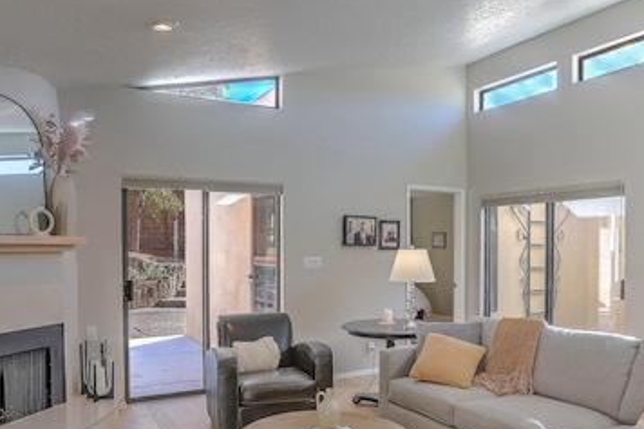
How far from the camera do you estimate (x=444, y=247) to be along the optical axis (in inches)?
299

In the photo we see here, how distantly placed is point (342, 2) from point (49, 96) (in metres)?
2.24

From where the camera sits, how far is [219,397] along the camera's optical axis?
3.74 metres

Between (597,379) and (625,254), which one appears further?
(625,254)

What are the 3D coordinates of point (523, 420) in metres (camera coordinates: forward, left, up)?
(2.76, -1.01, -1.03)

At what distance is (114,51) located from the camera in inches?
152

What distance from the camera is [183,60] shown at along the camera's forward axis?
428cm

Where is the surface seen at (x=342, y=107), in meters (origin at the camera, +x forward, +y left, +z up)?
(5.87, -0.22, 1.05)

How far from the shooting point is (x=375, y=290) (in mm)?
5925

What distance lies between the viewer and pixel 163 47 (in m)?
3.91

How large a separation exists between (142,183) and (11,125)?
1.31 m

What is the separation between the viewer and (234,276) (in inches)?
223

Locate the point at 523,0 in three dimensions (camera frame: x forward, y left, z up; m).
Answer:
(4.27, -1.48, 1.54)

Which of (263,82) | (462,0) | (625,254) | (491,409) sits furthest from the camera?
(263,82)

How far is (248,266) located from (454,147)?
2.64 meters

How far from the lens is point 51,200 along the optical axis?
405 cm

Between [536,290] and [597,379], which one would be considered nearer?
[597,379]

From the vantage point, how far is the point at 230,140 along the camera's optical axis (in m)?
5.36

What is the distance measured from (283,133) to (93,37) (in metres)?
2.28

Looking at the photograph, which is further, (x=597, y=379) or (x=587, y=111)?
(x=587, y=111)

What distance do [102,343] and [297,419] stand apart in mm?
2238

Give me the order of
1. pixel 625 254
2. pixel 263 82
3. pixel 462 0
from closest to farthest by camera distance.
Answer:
pixel 462 0 → pixel 625 254 → pixel 263 82

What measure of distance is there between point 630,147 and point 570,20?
1338 mm
